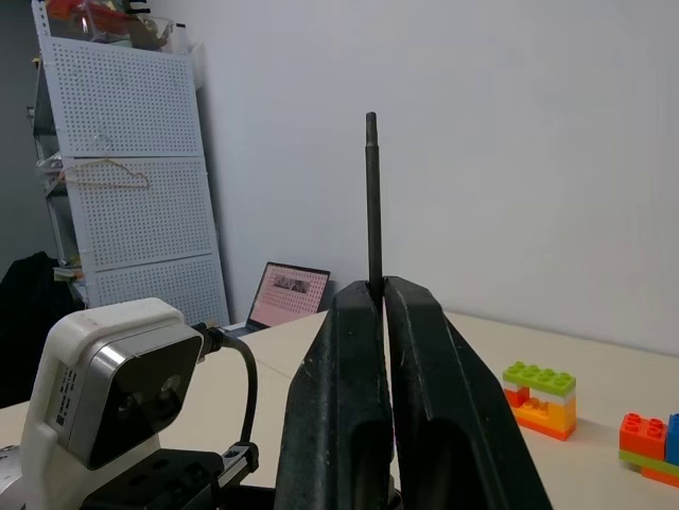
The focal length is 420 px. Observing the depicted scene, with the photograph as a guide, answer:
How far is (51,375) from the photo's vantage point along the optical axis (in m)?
0.125

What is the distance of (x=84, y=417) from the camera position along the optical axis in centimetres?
12.2

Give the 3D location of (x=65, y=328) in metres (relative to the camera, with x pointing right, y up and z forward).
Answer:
(-0.081, -0.021, 0.124)

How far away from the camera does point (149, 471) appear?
0.504 ft

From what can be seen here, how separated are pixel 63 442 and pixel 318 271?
926 mm

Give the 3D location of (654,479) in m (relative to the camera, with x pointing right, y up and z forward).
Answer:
(0.262, -0.185, 0.348)

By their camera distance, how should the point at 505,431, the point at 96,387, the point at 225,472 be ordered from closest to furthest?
the point at 505,431 < the point at 96,387 < the point at 225,472

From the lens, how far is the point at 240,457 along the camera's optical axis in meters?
0.183

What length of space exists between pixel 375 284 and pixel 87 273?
1.309m

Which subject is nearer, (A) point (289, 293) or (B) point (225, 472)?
(B) point (225, 472)

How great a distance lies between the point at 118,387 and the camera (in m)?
0.122

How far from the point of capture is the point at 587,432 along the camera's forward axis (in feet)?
1.376

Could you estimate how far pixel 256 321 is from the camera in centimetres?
123.6

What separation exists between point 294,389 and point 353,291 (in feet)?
0.090

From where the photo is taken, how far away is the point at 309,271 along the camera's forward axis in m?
1.081

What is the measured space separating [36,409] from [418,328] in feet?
0.417

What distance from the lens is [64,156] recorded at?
3.732ft

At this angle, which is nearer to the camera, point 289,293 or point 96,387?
point 96,387

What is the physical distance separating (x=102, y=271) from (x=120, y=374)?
1.257 meters

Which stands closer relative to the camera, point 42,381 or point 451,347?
point 451,347

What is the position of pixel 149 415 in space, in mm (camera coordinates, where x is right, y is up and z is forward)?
(-65, -55, 143)

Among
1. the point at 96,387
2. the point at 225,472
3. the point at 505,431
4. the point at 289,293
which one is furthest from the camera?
the point at 289,293

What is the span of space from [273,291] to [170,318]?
104.1 centimetres
